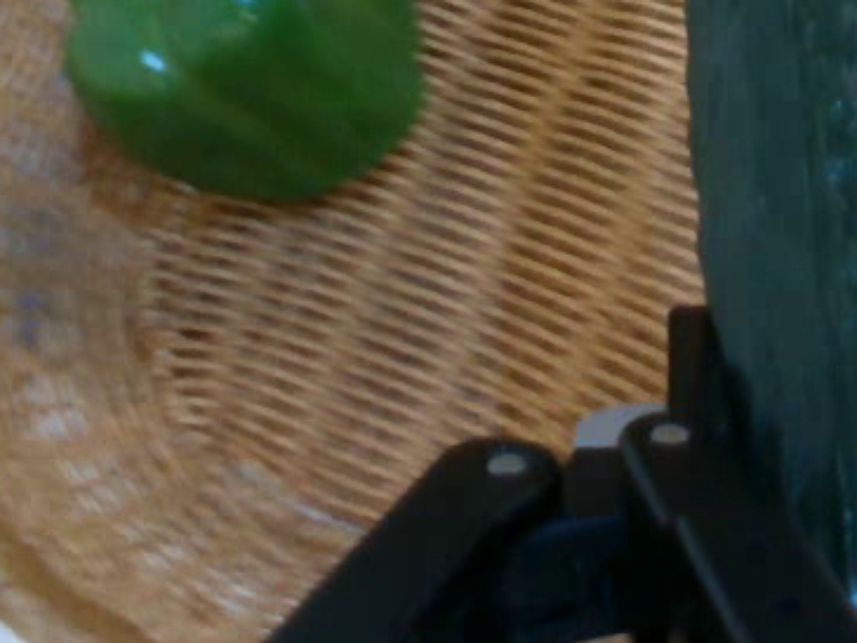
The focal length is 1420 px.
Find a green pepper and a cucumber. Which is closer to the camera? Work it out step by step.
Green pepper: at (243, 38), depth ≈ 31.8 cm
Cucumber: at (836, 156), depth ≈ 15.3 cm
Depths: 15.3 < 31.8
Answer: cucumber
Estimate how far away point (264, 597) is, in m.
0.341
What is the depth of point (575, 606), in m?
0.132
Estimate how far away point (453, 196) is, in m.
0.384
